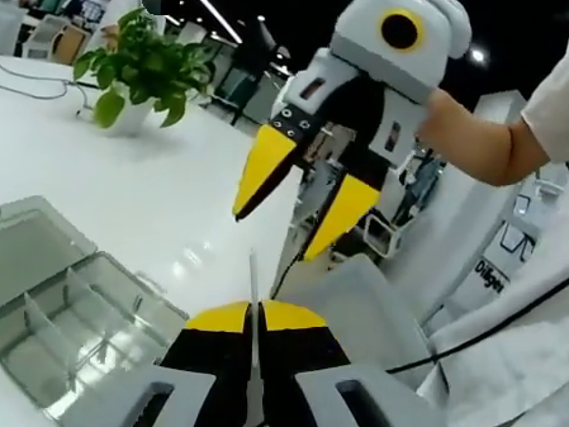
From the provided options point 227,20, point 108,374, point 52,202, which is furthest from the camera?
point 227,20

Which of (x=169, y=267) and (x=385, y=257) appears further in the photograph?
(x=385, y=257)

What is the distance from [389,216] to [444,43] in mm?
2652

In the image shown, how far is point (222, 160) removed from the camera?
2.903 ft

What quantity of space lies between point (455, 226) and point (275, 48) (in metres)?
2.138

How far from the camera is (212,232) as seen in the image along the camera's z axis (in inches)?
18.19

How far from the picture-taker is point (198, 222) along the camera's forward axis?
0.461m

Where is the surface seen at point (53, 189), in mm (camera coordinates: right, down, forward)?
(-324, -24, 272)

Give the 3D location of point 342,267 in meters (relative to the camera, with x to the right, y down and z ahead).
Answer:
(0.080, 0.075, 0.355)

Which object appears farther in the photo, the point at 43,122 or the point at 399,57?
the point at 43,122

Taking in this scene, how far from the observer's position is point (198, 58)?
56.6 centimetres

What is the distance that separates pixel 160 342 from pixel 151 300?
0.046m

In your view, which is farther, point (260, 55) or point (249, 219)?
point (260, 55)

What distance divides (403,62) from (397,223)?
2764mm

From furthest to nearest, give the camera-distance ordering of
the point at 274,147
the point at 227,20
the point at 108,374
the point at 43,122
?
the point at 227,20
the point at 43,122
the point at 108,374
the point at 274,147

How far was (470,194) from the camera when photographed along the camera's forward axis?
6.453 feet

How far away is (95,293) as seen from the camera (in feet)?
0.699

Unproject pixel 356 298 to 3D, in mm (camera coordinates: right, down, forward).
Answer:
(85, 99, 292)

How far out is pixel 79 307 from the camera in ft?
0.614

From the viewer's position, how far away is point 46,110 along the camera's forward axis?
0.395m

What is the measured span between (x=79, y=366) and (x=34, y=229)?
15.0cm

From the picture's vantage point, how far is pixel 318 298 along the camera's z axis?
33.0 centimetres

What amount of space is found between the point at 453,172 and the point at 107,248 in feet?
9.659
